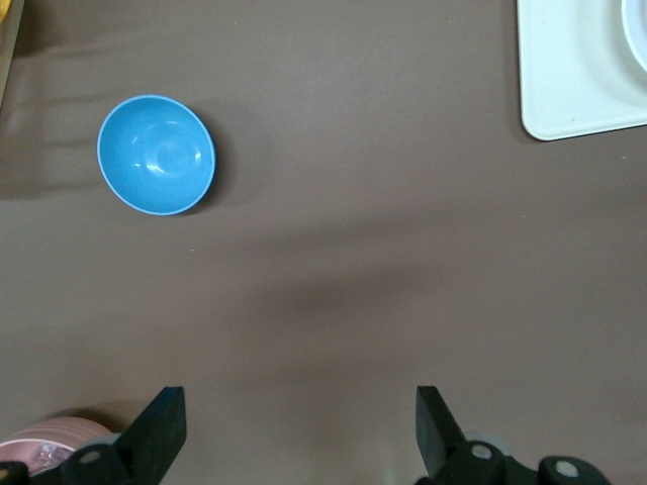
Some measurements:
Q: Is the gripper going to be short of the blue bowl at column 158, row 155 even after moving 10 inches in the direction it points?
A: yes
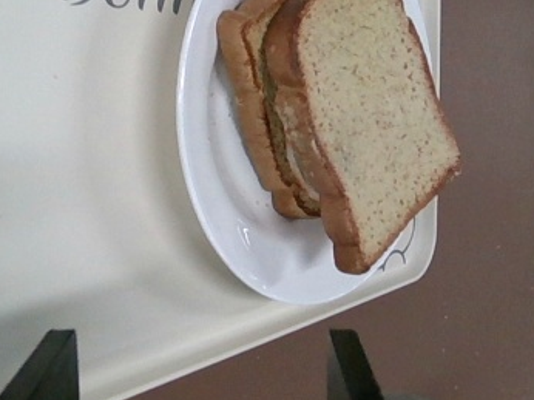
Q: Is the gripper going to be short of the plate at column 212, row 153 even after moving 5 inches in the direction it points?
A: yes
